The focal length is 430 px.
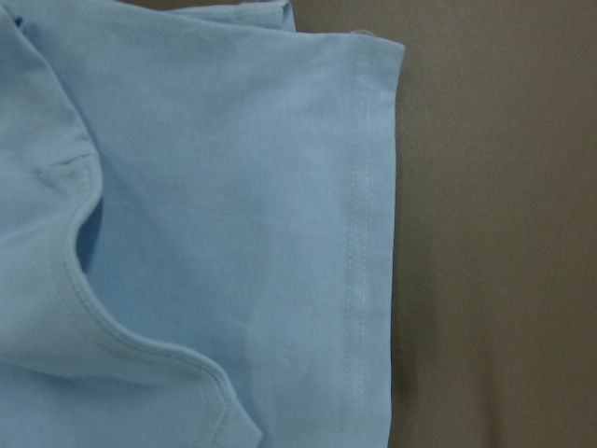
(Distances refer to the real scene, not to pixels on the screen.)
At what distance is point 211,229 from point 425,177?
0.097 meters

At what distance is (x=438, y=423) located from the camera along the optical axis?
0.174m

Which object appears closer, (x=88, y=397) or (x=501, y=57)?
(x=88, y=397)

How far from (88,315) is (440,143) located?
0.518ft

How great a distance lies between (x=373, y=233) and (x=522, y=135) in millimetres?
84

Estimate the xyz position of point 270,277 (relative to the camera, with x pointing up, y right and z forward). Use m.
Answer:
(-0.023, -0.012, 0.180)

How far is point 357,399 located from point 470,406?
0.157 ft

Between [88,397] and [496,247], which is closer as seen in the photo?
[88,397]

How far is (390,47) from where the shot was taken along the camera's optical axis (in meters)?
0.192

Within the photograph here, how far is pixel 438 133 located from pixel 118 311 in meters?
0.158

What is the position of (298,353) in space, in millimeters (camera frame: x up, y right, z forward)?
(-52, 0, 173)

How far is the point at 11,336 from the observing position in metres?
0.136

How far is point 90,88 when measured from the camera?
7.43 inches

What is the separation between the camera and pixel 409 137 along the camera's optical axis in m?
0.196

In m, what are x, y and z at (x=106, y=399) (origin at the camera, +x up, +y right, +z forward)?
(-0.067, -0.074, 0.164)

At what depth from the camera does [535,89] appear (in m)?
0.201

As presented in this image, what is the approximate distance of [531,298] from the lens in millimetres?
185

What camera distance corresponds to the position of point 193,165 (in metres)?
0.189

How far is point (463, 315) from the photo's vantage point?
0.183 m

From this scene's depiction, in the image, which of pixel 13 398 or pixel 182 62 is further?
pixel 182 62

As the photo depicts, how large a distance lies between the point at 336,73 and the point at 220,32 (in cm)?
5.6
